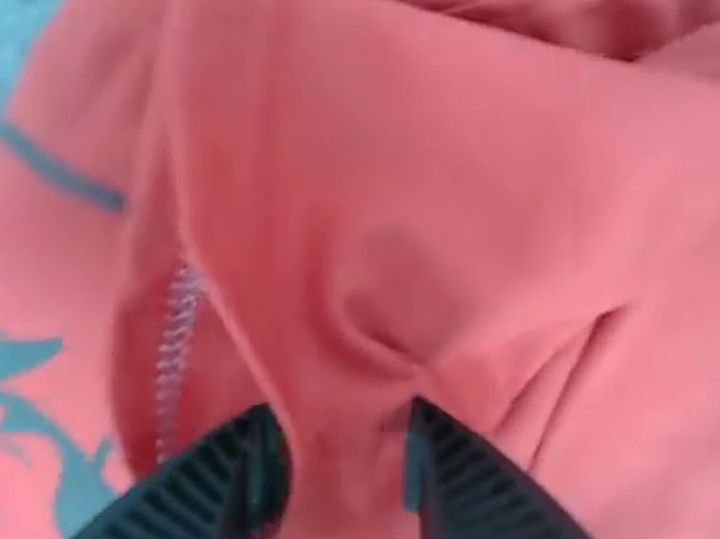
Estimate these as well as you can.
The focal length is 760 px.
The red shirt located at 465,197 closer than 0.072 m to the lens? nope
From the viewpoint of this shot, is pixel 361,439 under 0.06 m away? nope
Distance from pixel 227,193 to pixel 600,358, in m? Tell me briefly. Straight line: 0.073 m.
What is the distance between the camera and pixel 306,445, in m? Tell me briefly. The camera is 0.137 m from pixel 306,445.
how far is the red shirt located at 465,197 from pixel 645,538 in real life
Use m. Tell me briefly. It's about 0.085 m.
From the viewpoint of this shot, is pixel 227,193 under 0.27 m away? yep
